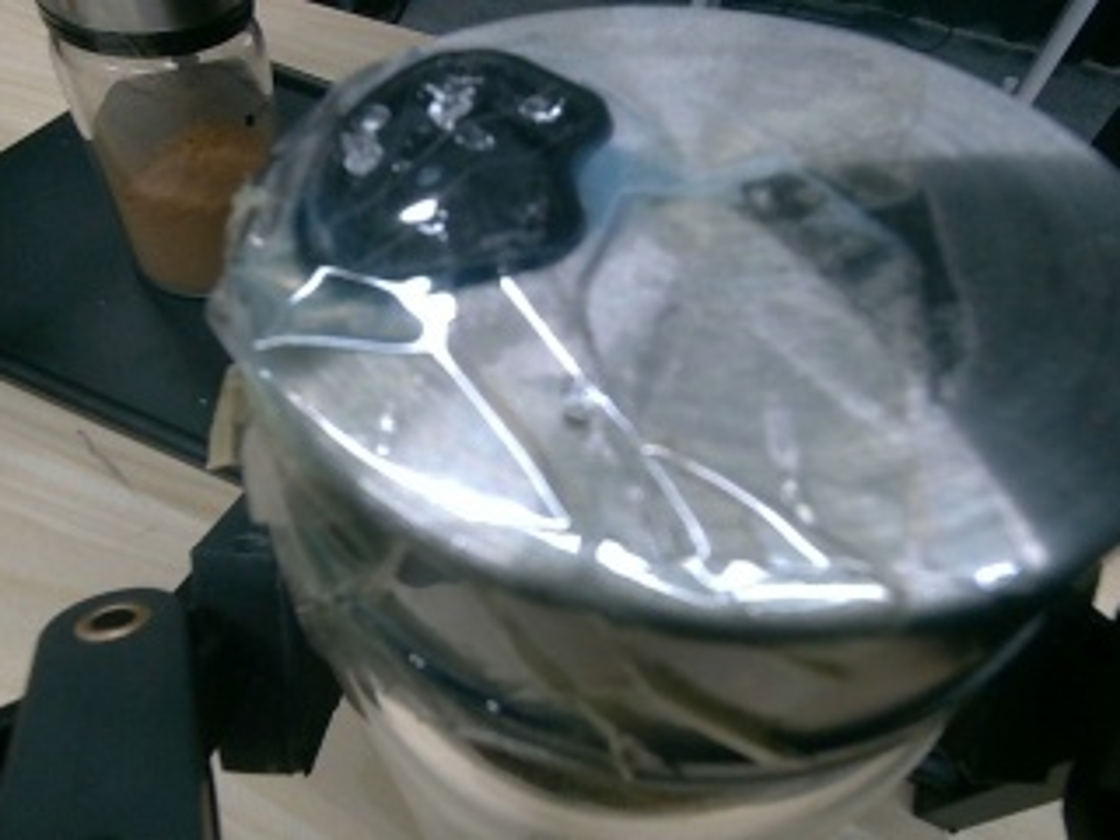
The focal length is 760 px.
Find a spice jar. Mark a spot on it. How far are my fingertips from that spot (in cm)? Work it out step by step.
Where the fingertips would meet: at (598, 463), depth: about 11.2 cm
Spice jar: at (159, 61), depth: about 21.5 cm
Forward = object depth - fingertip depth = 21.5 - 11.2 = 10.3 cm
Right of the fingertips: about -11.7 cm
Down from the fingertips: about -10.9 cm
Total distance = sqrt(forward^2 + right^2 + down^2) = sqrt(10.3^2 + (-11.7)^2 + (-10.9)^2) = 19.0 cm
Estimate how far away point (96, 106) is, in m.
0.223
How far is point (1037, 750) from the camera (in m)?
0.076
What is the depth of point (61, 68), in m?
0.218
